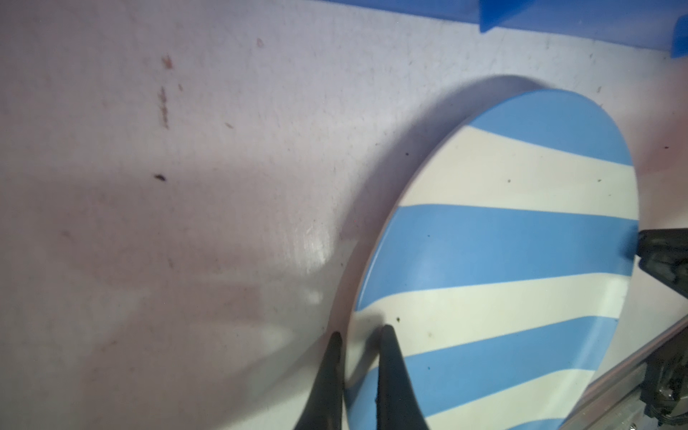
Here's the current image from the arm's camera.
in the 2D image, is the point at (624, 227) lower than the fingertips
No.
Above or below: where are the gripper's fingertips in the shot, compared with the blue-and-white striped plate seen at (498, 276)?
Below.
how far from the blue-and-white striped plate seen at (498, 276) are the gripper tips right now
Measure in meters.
0.079 meters.
